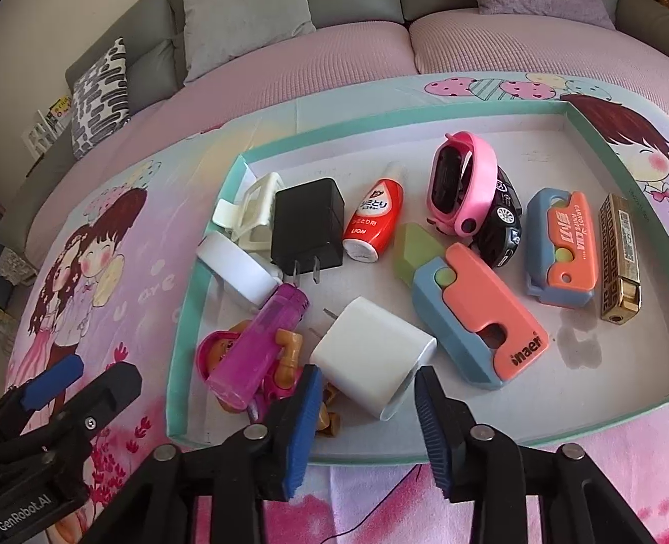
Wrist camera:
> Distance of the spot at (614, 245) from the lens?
I'd estimate 5 in.
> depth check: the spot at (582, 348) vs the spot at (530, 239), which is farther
Looks like the spot at (530, 239).
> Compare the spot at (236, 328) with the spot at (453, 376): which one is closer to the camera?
The spot at (453, 376), I think.
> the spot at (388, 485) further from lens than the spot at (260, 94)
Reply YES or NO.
NO
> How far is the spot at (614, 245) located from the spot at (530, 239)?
~2 in
